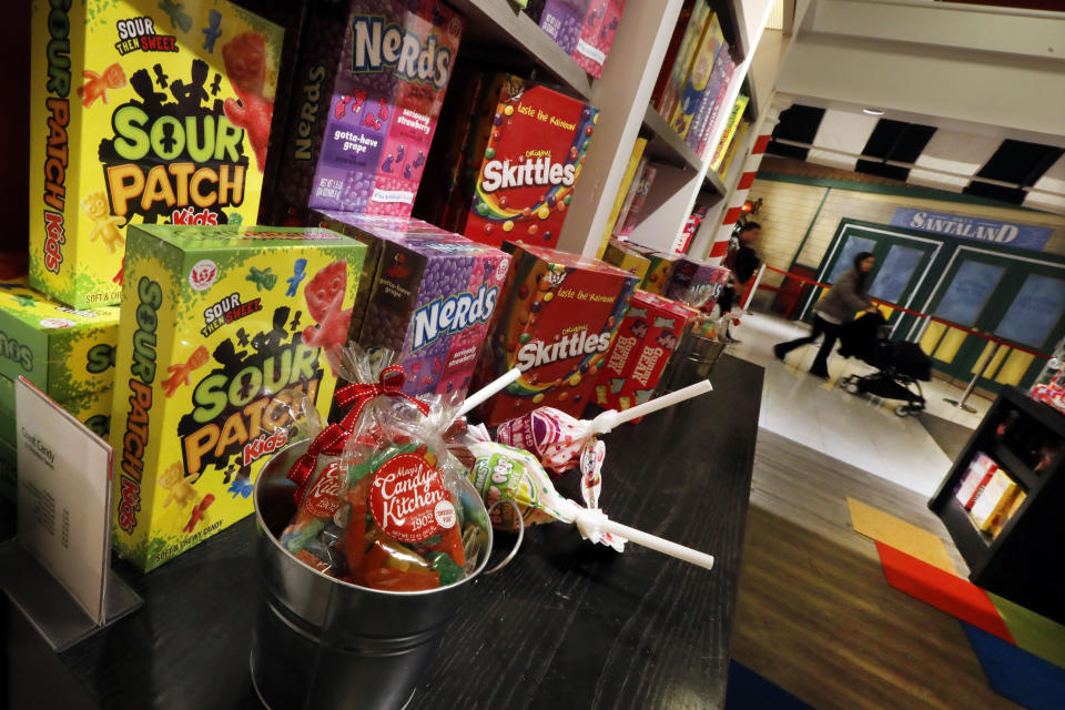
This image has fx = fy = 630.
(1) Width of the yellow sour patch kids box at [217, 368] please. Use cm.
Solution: 16.6
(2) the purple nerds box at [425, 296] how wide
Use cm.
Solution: 18.4
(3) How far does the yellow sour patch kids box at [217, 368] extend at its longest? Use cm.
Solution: 27.1
